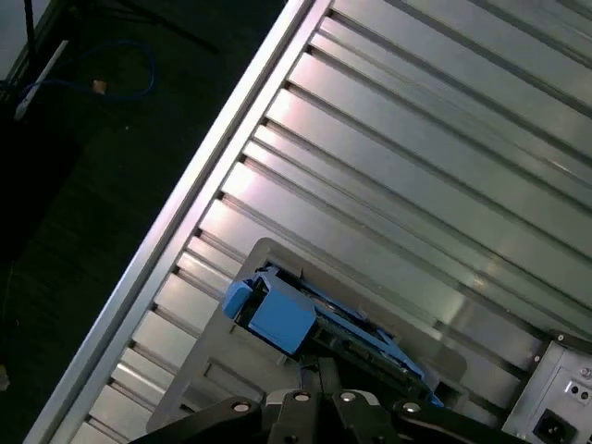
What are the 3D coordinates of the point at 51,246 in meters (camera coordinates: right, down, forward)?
(-0.783, 0.064, 1.157)

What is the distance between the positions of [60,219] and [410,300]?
1197 mm

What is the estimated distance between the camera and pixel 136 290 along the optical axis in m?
0.340

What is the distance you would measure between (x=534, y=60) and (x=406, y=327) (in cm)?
27.2

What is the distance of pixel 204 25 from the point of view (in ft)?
3.903

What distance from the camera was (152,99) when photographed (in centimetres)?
117.8

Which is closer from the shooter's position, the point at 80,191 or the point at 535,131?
the point at 535,131

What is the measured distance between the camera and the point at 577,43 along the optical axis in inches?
13.09

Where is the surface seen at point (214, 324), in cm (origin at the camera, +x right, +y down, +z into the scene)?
(-7.3, 8.7, 32.6)

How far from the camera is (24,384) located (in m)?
1.147

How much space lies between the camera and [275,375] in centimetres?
32.2

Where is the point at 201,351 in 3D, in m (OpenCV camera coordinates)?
(-0.085, 0.111, 0.325)

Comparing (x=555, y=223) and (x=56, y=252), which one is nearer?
(x=555, y=223)

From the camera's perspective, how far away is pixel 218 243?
338 mm

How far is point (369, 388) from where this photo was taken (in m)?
0.176

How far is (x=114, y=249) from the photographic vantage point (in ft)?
3.790

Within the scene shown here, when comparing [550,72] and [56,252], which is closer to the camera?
[550,72]

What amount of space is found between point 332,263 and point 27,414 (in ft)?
4.357

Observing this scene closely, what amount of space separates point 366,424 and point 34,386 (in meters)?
1.429

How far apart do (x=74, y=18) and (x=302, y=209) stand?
1.237 metres

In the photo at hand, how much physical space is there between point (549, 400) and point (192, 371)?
306 millimetres
